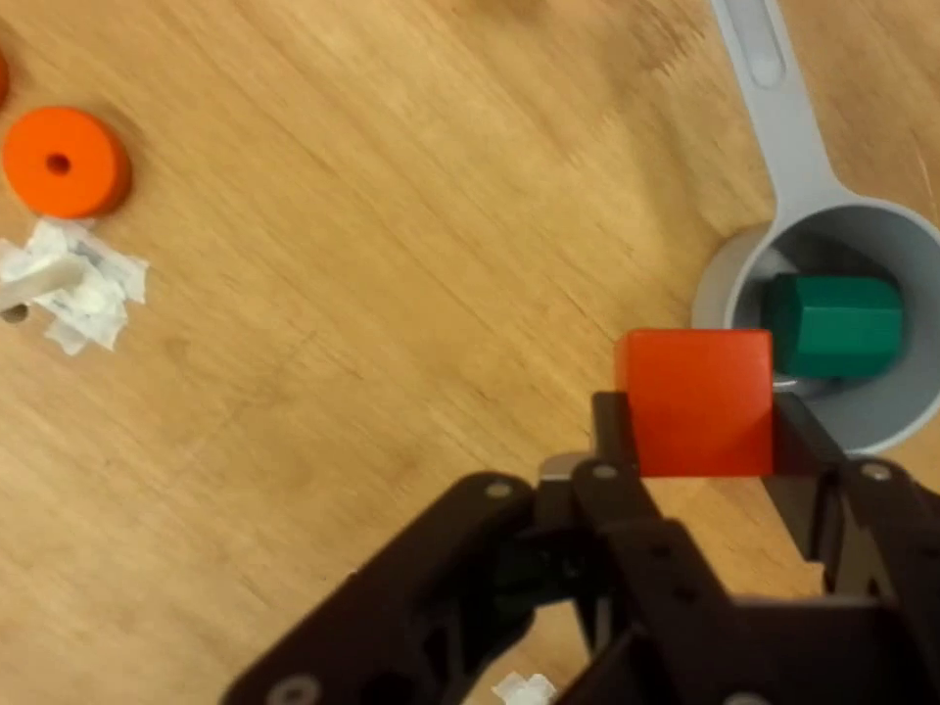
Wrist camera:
I'm curious how wide the orange block at (x=693, y=373) is. Use centimetres.

about 3.2 cm

Hey, how wide's the green block at (x=832, y=316)? Use centimetres.

about 4.8 cm

Measure the straight-line distance from the orange block at (x=693, y=373) to the green block at (x=832, y=316). Use centimetres.

about 10.9 cm

Tell me how far into the scene the orange block at (x=693, y=373) sits, measured from the camera. Use centimetres.

about 15.9 cm

